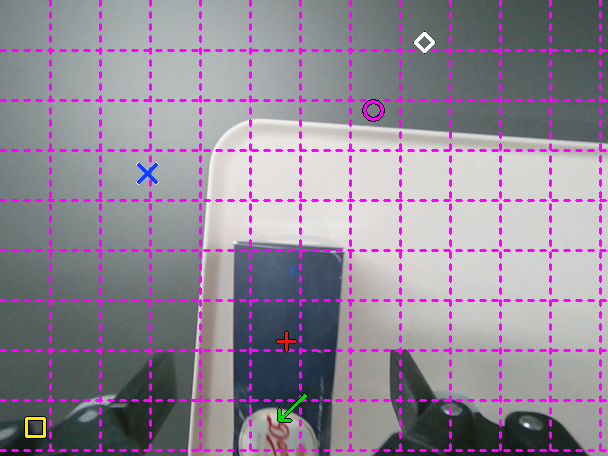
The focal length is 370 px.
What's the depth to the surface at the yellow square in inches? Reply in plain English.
About 10.6 in from the camera.
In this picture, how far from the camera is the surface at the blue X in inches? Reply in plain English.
Around 10.1 in.
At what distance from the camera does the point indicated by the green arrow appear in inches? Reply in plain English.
8.1 in, roughly.
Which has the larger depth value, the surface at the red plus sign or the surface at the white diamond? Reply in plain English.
The surface at the white diamond is the farther one.
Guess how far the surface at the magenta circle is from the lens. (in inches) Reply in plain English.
The camera is 9.8 in from the surface at the magenta circle.
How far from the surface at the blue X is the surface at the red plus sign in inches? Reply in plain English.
approx 6.0 in
